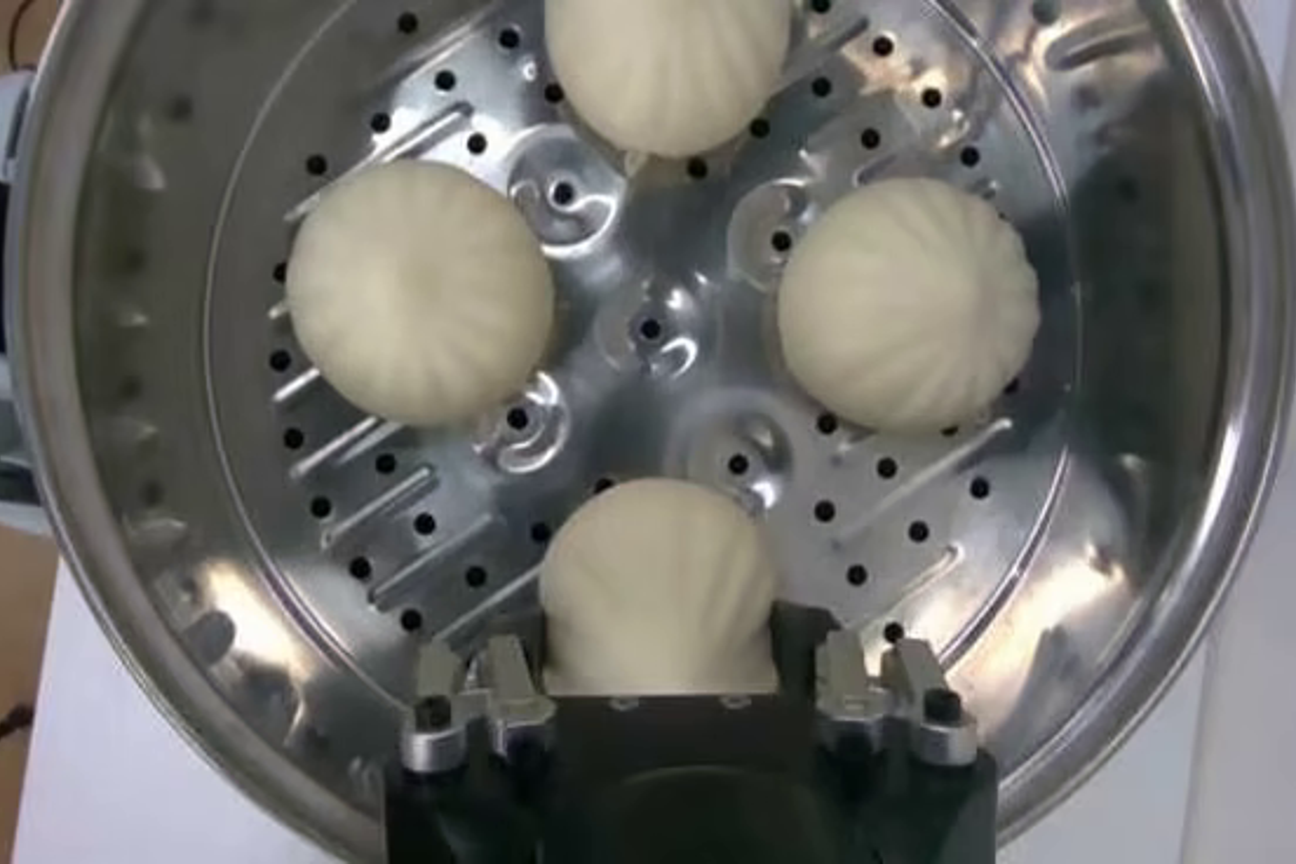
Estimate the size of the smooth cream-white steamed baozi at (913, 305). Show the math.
True size ≈ 6.8 cm
Endpoints: (780, 305), (1036, 305)
Size in pixels = 1036 - 780 = 256 px
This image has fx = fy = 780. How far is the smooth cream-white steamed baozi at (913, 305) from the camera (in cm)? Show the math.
Distance from the camera = focal length * true size / size in pixels = 780 * 6.8 / 256 = 20.7 cm
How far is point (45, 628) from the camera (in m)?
1.098
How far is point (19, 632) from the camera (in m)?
1.099
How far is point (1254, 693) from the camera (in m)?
0.370
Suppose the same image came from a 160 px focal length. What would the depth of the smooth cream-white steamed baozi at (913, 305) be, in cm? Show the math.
Distance from the camera = focal length * true size / size in pixels = 160 * 6.8 / 256 = 4.2 cm
